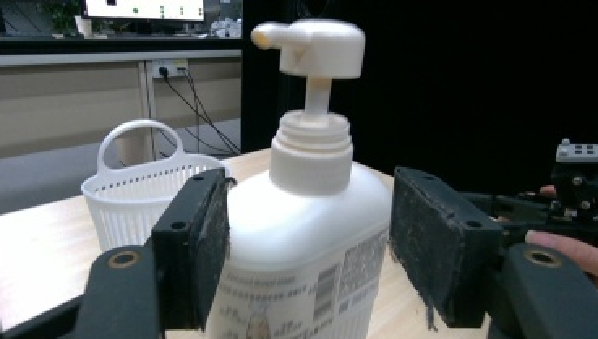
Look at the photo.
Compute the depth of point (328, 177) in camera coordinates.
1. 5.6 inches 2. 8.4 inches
1. 5.6 inches
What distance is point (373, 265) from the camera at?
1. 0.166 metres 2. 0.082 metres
1. 0.166 metres
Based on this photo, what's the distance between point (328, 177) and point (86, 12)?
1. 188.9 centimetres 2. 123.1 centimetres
1. 188.9 centimetres
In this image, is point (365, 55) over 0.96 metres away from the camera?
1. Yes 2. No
1. Yes
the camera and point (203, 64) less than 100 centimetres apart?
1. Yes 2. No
2. No
